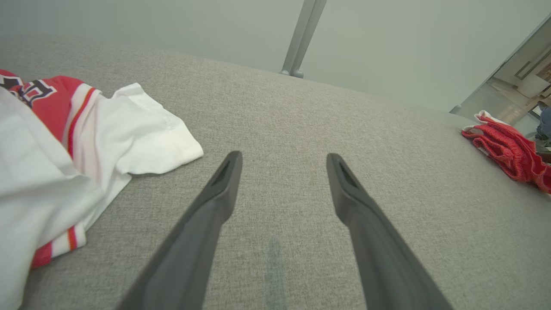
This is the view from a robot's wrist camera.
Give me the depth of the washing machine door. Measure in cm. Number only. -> no washing machine door in view
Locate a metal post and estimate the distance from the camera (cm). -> <301, 39>, 61.5 cm
